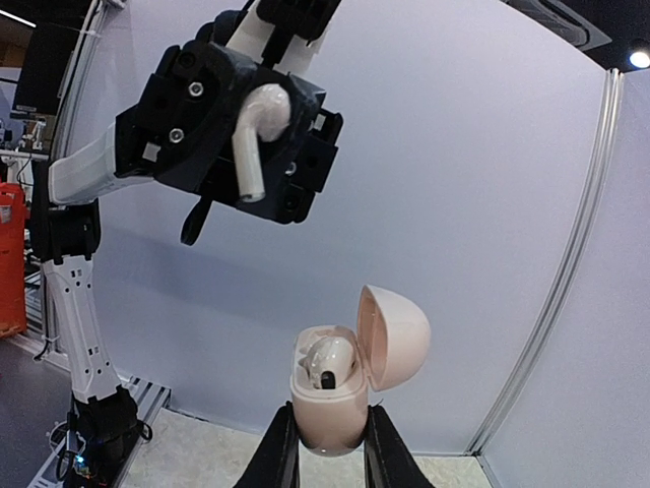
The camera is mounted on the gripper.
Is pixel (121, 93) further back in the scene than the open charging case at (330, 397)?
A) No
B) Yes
B
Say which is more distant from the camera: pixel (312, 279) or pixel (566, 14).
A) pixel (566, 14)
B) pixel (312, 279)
A
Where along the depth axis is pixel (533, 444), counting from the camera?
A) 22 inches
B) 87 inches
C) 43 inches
A
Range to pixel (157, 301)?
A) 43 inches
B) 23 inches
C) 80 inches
B
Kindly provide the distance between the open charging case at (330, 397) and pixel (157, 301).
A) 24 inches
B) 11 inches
A
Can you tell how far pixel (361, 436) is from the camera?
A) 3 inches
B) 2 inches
A
